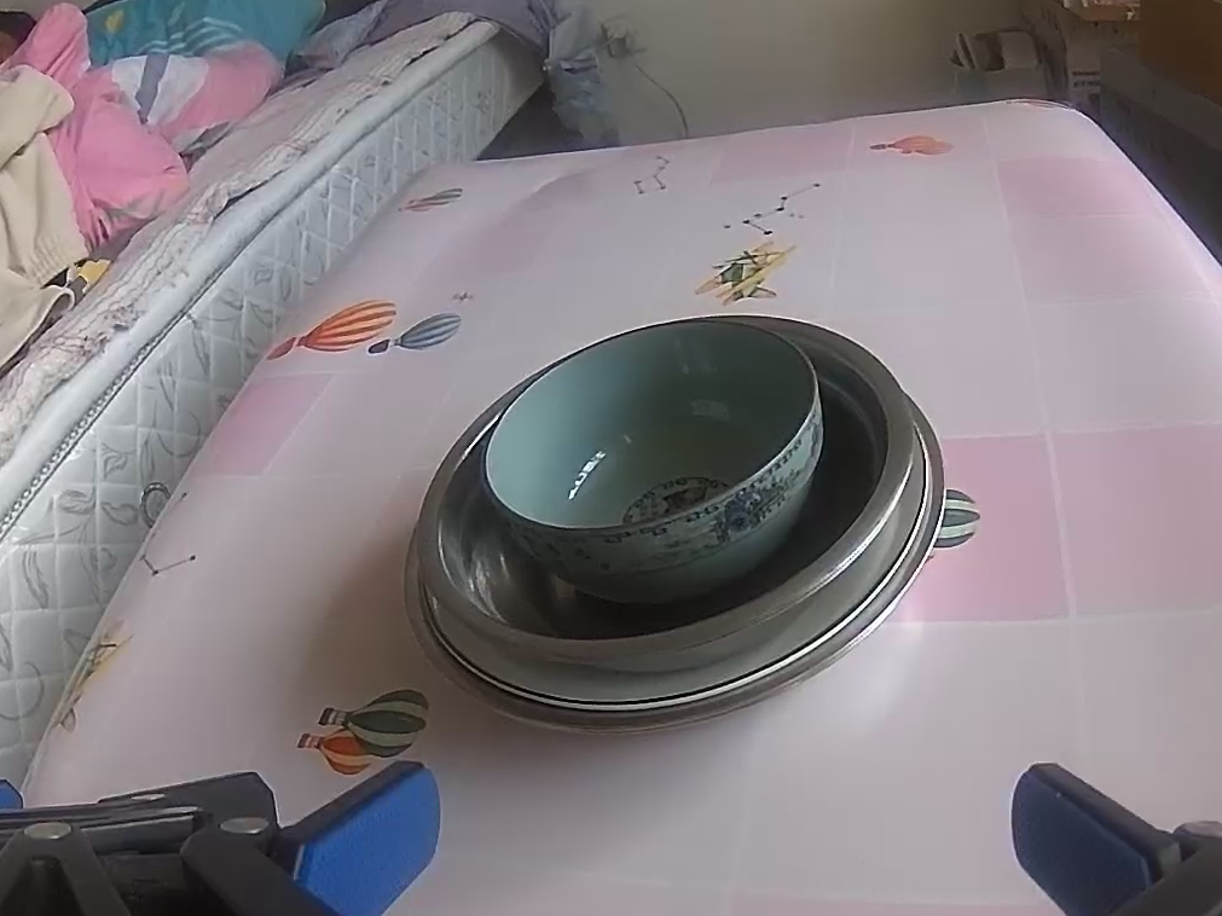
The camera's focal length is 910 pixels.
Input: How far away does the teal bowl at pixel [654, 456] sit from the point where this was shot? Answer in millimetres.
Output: ~340 mm
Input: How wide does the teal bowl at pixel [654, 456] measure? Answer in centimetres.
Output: ~11.1 cm
